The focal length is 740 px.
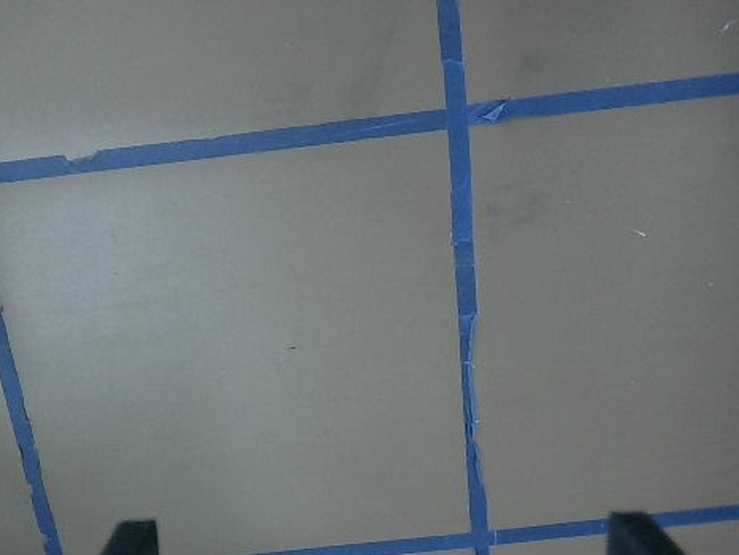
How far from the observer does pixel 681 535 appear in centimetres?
42.9

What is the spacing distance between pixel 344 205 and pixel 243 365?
0.10m

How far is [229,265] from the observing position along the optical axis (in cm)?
36.5

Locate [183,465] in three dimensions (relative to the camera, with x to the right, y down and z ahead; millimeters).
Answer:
(-102, 103, 397)

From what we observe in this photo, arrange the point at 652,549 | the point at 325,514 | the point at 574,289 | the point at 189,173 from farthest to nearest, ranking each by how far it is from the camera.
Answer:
the point at 325,514, the point at 574,289, the point at 189,173, the point at 652,549

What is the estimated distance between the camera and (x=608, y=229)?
0.37 meters

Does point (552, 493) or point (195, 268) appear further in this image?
point (552, 493)

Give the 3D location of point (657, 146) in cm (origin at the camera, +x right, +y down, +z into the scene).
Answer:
(13.7, -6.3, 36.1)

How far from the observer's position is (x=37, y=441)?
38.7 centimetres

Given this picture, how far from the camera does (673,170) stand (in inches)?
14.36

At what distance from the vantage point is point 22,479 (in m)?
0.39

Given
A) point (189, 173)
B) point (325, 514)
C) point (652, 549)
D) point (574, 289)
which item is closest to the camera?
point (652, 549)

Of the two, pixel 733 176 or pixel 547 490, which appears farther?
pixel 547 490

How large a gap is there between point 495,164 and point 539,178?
23 millimetres

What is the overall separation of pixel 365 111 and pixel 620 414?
0.693ft

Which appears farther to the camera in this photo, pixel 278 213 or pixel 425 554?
pixel 425 554

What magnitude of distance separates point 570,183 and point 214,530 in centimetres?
26.7

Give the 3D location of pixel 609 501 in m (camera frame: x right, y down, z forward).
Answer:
(0.133, 0.125, 0.420)

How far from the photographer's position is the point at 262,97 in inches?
13.44

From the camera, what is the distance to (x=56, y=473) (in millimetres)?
394

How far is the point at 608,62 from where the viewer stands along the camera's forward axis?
347 mm

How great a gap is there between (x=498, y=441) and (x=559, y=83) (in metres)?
0.19

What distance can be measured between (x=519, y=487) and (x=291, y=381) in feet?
0.46
